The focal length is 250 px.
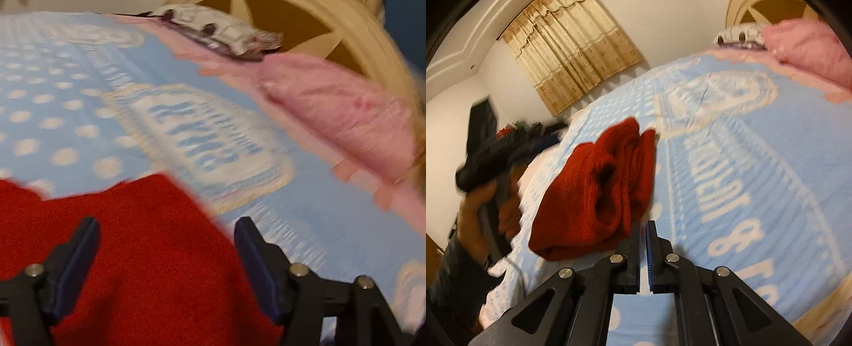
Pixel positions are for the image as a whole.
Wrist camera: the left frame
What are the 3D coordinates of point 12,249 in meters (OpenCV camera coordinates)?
(-0.147, 0.063, 0.134)

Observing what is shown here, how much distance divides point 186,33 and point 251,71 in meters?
0.385

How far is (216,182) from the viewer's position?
1.137ft

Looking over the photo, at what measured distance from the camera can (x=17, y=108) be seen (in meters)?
0.285

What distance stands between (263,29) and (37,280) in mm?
1348

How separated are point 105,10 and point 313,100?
1.964 metres

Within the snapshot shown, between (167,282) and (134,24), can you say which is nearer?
(167,282)

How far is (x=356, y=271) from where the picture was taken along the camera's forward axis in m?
0.287

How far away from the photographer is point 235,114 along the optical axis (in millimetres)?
537

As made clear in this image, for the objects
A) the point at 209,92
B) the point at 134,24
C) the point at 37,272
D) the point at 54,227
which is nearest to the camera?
the point at 37,272

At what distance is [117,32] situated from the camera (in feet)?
2.434

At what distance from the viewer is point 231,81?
0.702 metres

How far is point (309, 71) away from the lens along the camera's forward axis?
0.661 meters

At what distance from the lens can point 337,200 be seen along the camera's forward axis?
0.413 m

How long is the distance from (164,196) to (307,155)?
0.395 metres

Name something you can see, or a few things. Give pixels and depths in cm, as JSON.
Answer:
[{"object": "patterned pillow", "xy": [214, 31], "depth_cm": 93.3}, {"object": "pink pillow", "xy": [342, 112], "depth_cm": 61.2}, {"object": "cream arched headboard", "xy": [327, 2], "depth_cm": 84.5}]

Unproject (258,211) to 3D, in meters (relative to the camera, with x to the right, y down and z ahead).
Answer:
(0.063, 0.053, 0.331)

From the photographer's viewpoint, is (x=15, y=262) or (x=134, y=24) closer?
(x=15, y=262)
